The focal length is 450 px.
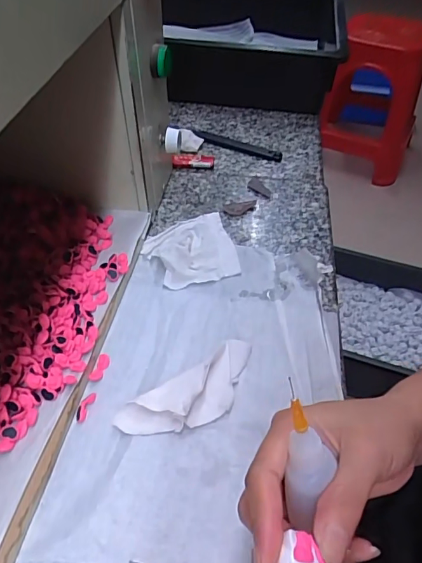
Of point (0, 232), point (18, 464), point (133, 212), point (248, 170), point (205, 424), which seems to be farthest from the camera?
point (248, 170)

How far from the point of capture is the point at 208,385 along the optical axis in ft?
1.146

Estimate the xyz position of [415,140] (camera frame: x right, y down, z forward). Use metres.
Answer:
(0.856, -0.590, 1.886)

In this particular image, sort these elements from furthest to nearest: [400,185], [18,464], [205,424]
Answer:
1. [400,185]
2. [205,424]
3. [18,464]

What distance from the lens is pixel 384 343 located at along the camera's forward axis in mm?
1200

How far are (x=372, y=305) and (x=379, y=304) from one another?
0.022 meters

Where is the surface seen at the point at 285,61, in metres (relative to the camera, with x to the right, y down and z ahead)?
(0.109, -0.323, 0.661)

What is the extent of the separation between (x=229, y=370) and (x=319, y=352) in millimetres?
79

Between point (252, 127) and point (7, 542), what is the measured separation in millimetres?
564

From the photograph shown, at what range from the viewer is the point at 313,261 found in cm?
43.3

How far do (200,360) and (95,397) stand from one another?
0.282 feet

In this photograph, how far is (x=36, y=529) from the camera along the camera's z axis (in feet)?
0.928

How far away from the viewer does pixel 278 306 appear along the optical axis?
0.407 metres

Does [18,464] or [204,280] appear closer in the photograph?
[18,464]

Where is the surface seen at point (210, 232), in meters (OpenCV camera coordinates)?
(-0.001, -0.051, 0.477)

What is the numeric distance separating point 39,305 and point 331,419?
25.3 cm

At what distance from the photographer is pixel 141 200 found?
0.467m

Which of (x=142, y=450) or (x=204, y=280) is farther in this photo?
(x=204, y=280)

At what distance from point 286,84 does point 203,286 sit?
1.575ft

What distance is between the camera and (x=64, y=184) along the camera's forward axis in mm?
464

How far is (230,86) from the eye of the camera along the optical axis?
2.211 feet

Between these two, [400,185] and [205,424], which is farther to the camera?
[400,185]

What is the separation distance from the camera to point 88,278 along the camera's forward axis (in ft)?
1.305
